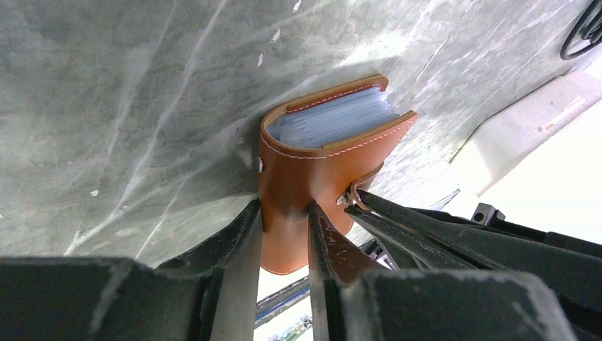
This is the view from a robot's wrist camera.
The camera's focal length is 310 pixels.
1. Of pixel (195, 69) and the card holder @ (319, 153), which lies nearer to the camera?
Pretty sure it's pixel (195, 69).
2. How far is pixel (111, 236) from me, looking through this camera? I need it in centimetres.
Around 11.6 centimeters.
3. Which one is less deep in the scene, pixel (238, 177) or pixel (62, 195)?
Should be pixel (62, 195).
